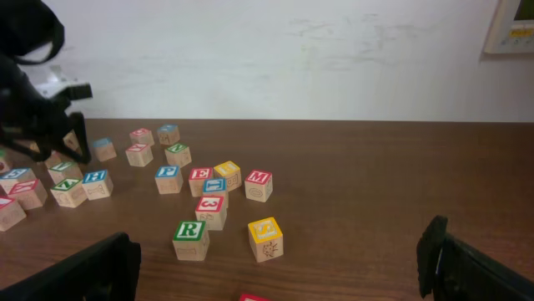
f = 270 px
If the red-lettered block at [28, 192] and the yellow block at [265, 231] traded places in a tray, with the red-lettered block at [28, 192] moving to where the yellow block at [265, 231] is, which way in the image would the red-lettered block at [28, 192] move, right or left?
(A) right
(B) left
(A) right
If a crop box centered on the yellow block at [265, 231] were slid until it was centered on the red-lettered block at [28, 192], would it slide right or left?
(A) right
(B) left
(B) left
